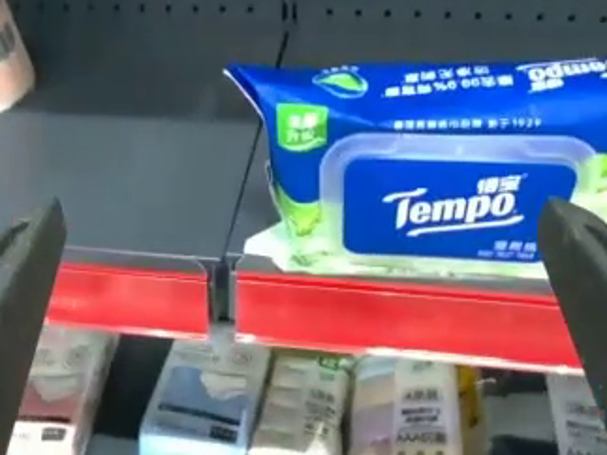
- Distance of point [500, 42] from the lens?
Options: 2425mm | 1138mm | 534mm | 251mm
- 534mm
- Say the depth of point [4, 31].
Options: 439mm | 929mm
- 439mm
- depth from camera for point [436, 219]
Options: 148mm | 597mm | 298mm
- 298mm
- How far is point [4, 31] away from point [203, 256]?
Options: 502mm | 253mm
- 253mm
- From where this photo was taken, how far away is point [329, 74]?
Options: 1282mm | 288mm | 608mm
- 288mm
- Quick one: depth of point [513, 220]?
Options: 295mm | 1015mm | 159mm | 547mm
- 295mm
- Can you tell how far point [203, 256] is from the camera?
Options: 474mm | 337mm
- 337mm
